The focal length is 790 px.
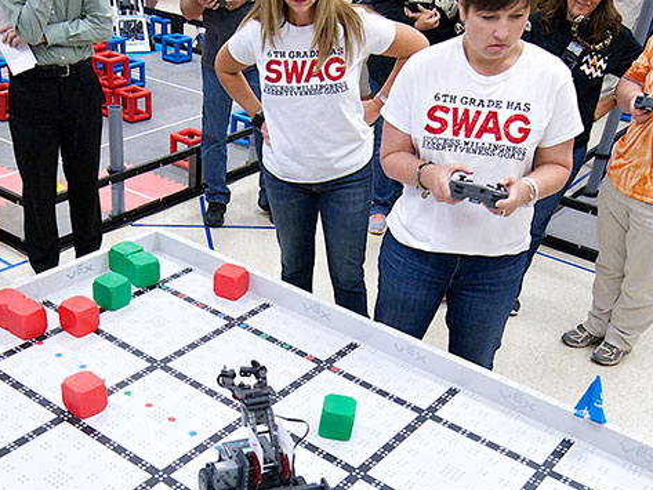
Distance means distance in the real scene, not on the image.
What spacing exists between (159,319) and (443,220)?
71 cm

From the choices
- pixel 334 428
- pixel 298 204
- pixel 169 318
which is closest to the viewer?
pixel 334 428

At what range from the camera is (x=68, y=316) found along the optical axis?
1.79 metres

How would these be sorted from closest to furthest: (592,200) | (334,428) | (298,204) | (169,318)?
1. (334,428)
2. (169,318)
3. (298,204)
4. (592,200)

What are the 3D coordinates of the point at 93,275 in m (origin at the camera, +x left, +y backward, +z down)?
(0.59, -2.05, 0.08)

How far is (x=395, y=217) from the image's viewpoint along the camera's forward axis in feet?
6.33

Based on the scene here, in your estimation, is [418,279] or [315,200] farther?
[315,200]

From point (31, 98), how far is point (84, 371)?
1.30m

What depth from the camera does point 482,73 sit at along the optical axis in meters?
1.72

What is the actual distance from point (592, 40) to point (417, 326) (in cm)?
119

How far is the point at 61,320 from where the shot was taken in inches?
71.0

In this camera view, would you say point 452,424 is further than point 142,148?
No

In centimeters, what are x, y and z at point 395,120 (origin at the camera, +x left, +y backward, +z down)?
(-16, -183, -28)

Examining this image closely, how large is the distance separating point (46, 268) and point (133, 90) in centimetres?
196

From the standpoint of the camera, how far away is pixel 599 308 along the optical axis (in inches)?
118

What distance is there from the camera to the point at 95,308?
1811 mm

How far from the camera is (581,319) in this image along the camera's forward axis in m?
3.25

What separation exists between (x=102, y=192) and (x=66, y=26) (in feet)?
4.90

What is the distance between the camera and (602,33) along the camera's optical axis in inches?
100

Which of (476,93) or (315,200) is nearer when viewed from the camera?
(476,93)

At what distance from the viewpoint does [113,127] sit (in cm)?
376

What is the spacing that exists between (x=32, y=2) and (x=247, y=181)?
6.11ft

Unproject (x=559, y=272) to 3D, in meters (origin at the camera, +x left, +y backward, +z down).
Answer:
(-1.07, -3.60, 0.13)
